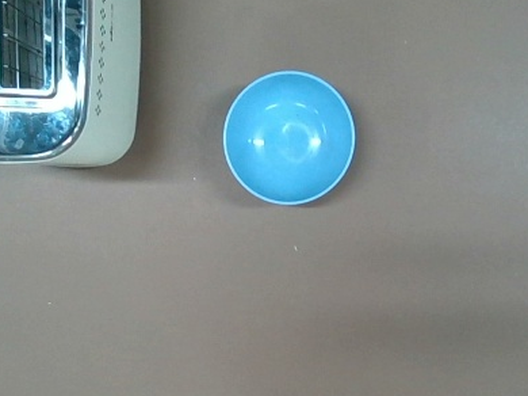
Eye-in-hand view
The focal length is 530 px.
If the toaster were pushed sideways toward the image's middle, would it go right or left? right
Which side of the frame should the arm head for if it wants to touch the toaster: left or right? left
